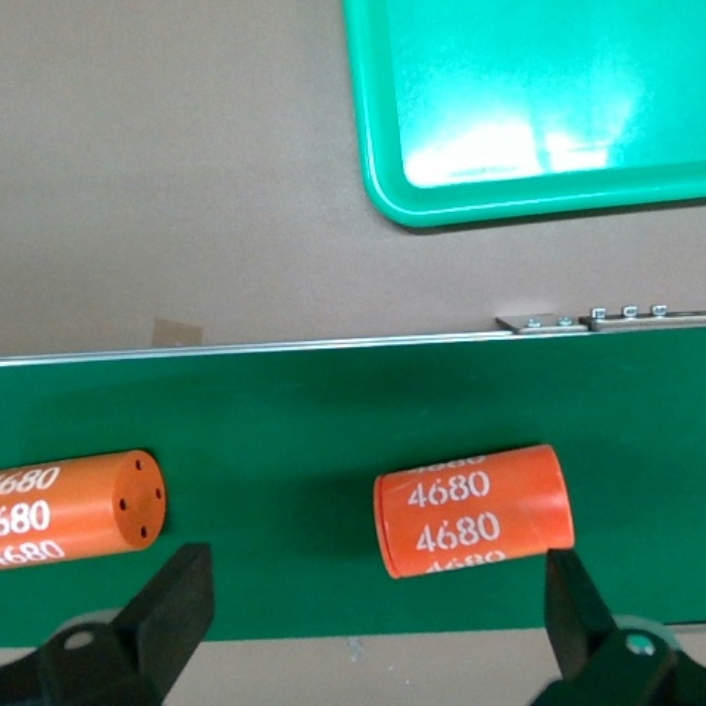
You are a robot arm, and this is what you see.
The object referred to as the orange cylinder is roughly 8.1 centimeters long.
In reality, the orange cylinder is 4.4 centimeters wide.
